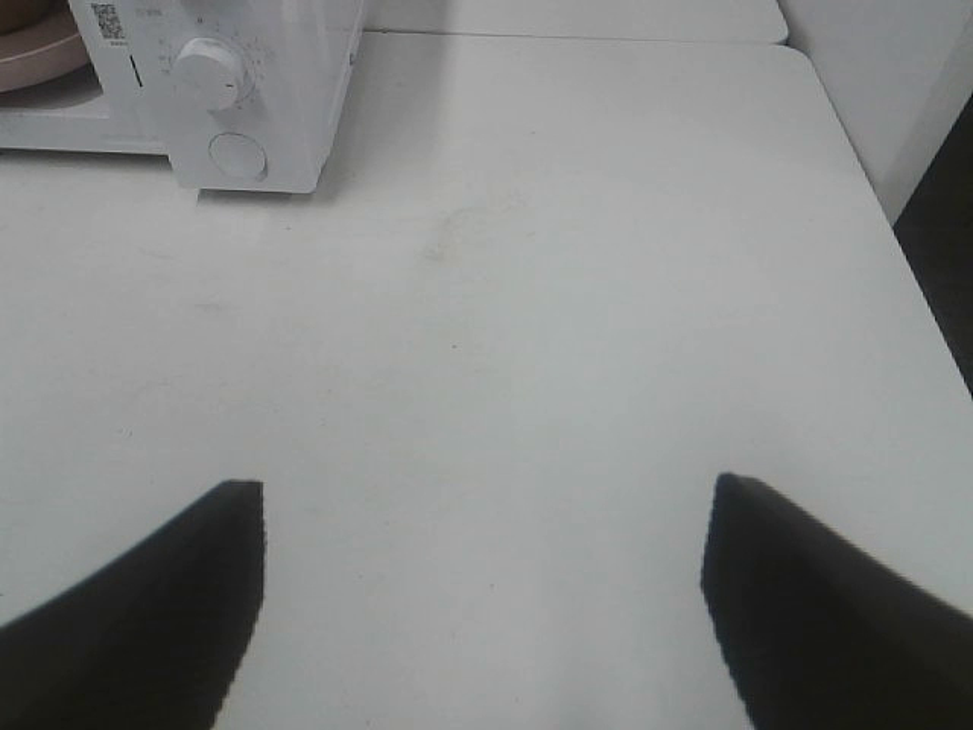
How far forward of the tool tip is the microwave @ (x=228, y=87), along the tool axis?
Around 356 mm.

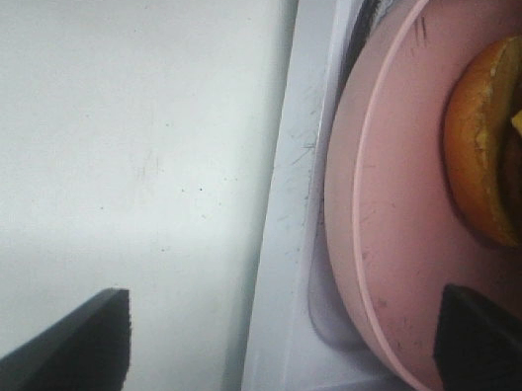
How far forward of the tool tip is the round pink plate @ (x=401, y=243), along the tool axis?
Around 114 mm.

